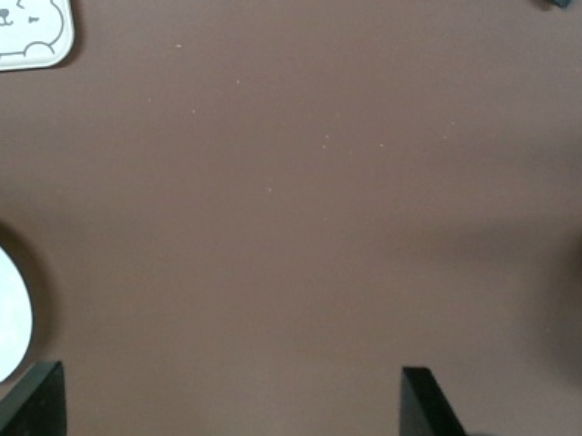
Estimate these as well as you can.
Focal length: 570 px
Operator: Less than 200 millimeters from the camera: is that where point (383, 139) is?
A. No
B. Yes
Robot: A.
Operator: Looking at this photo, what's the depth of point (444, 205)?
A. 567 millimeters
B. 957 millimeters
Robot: A.
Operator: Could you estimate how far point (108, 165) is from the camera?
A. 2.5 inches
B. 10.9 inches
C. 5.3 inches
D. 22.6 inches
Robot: D.
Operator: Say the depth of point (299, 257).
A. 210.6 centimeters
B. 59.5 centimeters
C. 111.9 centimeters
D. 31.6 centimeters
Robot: B.
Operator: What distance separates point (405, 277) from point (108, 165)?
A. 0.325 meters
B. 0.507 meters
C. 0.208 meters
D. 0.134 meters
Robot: A.
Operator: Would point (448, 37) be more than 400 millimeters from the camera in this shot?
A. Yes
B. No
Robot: A.
